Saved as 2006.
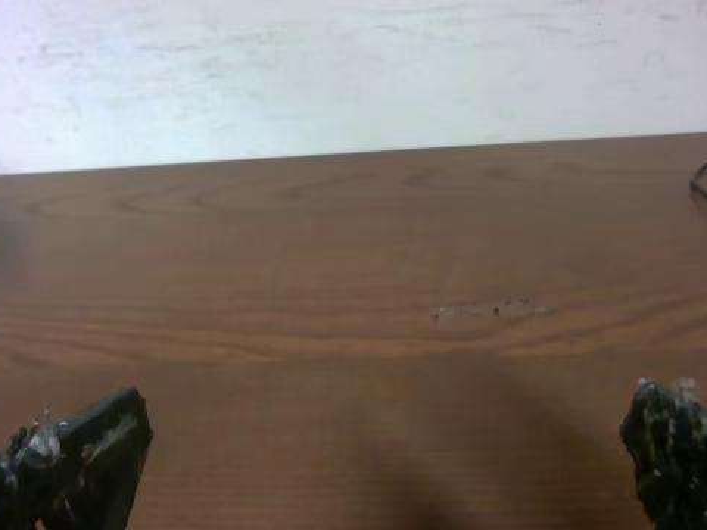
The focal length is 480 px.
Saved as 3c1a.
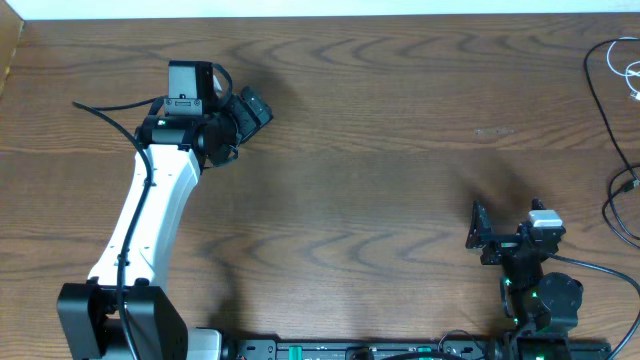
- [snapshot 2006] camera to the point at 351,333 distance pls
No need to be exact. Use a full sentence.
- The point at 351,333 appears at a camera distance of 337 millimeters.
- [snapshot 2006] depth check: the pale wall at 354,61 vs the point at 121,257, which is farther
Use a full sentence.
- Of the pale wall at 354,61 and the point at 121,257, the more remote from the camera is the pale wall at 354,61.
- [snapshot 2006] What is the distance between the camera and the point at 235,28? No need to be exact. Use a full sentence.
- The camera is separated from the point at 235,28 by 536 millimeters.
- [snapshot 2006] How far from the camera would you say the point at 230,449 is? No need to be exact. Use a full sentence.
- The image puts the point at 230,449 at a depth of 274 millimeters.
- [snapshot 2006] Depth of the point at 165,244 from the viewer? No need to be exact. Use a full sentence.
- Relative to the camera, the point at 165,244 sits at a depth of 470 millimeters.
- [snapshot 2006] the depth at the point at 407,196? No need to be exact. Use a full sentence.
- The distance from the camera to the point at 407,196 is 491 millimeters.
